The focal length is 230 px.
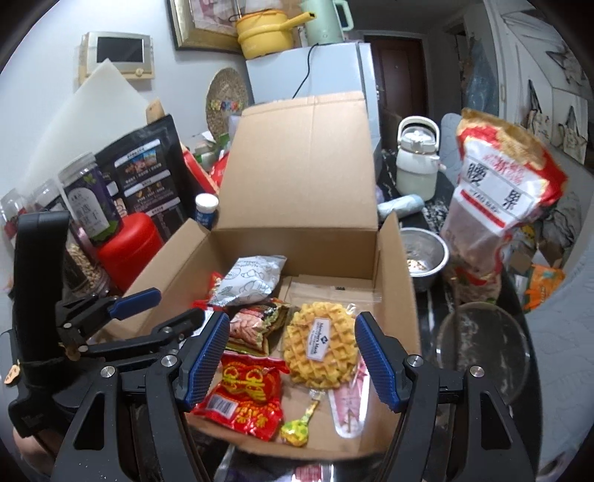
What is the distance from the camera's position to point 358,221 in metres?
0.27

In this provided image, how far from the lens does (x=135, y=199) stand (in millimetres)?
296

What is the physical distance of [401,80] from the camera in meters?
2.40

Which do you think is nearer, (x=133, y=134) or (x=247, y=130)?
(x=133, y=134)

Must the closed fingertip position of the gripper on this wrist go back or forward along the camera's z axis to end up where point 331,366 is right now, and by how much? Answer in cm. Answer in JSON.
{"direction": "forward", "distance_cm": 6.5}

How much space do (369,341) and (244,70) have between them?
118.3 centimetres

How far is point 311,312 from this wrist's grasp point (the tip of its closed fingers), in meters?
0.11

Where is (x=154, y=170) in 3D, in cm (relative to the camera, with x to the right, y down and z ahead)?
(-21.3, -12.9, 29.2)

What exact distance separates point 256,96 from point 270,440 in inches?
42.00

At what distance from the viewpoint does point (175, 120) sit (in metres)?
0.53

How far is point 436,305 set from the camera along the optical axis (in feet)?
0.84

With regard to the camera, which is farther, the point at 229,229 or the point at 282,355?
the point at 229,229

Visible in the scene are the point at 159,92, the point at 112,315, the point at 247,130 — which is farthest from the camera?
the point at 159,92

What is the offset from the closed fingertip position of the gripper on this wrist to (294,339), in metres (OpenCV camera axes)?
(0.001, 0.053, 0.095)

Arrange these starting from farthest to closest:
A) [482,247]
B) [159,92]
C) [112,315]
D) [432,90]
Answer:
[432,90]
[159,92]
[482,247]
[112,315]

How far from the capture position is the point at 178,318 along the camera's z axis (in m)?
0.15

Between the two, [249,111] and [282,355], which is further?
[249,111]

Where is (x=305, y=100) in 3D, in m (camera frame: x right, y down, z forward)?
(0.023, -0.268, 0.336)

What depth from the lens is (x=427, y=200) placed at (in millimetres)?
445

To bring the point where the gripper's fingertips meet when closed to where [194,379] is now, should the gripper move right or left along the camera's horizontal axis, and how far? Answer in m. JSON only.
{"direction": "left", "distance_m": 0.036}

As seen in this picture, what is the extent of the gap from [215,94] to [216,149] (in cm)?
15.2

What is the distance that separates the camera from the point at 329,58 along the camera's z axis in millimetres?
624

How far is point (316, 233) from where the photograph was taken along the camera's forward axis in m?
0.28

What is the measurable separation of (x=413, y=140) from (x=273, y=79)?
0.68 m

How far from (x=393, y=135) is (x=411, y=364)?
989 mm

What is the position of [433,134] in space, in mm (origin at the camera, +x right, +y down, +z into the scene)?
(308, -259, 378)

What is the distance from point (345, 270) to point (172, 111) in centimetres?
64.5
